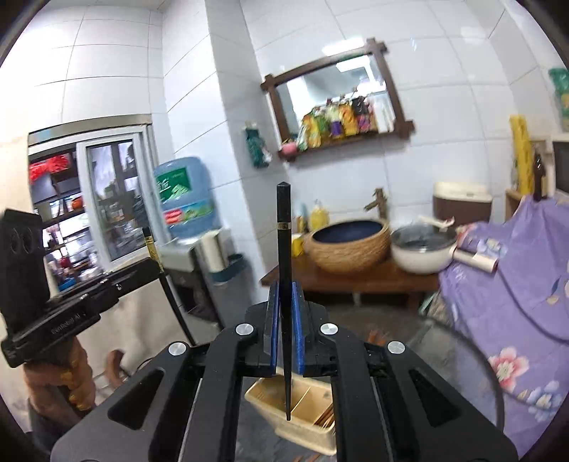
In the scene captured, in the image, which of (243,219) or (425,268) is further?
(243,219)

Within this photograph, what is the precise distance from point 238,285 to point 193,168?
2.125ft

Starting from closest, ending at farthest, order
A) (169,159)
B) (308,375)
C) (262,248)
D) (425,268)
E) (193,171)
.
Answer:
(308,375)
(425,268)
(193,171)
(262,248)
(169,159)

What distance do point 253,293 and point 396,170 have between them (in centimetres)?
101.7

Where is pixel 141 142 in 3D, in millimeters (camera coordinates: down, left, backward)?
(-517, 841, -1022)

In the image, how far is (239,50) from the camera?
1.002 m

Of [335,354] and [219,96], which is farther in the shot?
[219,96]

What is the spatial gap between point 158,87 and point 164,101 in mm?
116

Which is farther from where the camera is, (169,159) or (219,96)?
(169,159)

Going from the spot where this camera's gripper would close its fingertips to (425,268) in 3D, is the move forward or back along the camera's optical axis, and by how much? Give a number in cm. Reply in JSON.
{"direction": "forward", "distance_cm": 51.8}

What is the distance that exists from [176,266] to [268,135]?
882mm

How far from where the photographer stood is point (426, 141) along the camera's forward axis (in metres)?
0.856

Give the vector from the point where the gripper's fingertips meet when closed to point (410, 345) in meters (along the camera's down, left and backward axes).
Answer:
(0.248, -0.310, -0.289)

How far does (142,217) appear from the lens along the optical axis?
107.9cm

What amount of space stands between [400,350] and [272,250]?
1.097 meters

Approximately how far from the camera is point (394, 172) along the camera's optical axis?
0.997 metres

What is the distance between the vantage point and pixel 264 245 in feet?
3.626

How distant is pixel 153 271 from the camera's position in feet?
0.496

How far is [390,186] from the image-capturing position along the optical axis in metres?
1.029

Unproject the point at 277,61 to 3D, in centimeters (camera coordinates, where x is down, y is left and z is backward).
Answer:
(-105.8, 4.0, -108.3)

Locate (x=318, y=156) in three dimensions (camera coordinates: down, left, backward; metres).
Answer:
(-0.413, -0.193, -1.181)

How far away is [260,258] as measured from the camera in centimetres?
108.1

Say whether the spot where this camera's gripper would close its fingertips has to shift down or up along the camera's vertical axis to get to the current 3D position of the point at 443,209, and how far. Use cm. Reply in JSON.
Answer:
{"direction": "up", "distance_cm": 11.9}

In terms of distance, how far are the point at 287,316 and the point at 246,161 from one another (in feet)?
3.333

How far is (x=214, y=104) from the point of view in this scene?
3.054 feet

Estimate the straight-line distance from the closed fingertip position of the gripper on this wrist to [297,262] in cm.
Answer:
102.3

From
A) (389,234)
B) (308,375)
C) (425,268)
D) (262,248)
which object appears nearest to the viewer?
(308,375)
